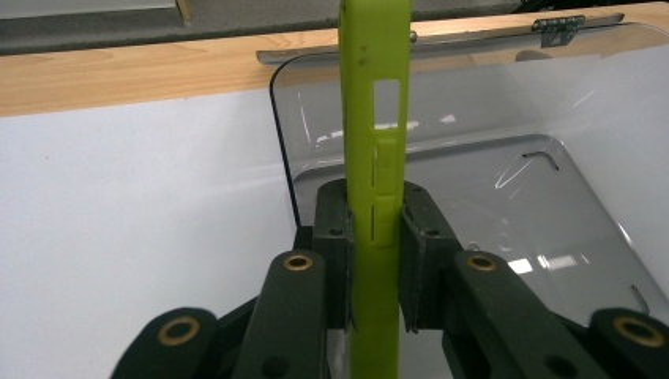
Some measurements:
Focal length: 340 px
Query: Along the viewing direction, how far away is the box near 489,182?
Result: Approximately 0.25 m.
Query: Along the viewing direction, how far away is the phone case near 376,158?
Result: Approximately 0.09 m.
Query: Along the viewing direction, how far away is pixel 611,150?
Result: Approximately 0.28 m.
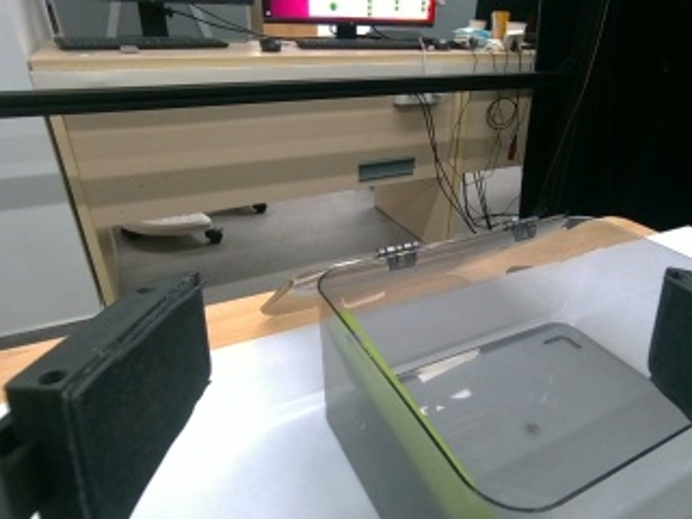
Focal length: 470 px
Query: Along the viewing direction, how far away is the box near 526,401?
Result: Approximately 0.31 m.
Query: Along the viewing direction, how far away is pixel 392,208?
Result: Approximately 2.13 m.
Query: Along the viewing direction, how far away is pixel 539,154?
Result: Approximately 1.45 m.
